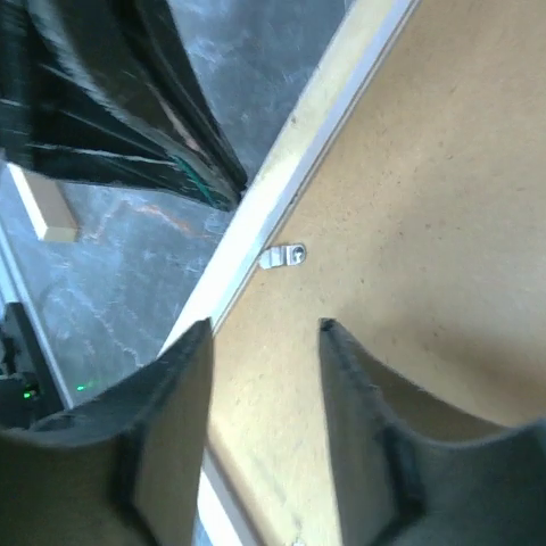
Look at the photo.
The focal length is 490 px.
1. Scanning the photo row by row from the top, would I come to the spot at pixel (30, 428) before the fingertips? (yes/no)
No
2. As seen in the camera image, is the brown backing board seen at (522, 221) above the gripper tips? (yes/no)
Yes
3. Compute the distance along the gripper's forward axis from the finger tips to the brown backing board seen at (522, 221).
1.1 cm
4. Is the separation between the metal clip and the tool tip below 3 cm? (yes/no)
No
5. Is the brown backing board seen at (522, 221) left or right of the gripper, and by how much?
Right: 6.8 cm
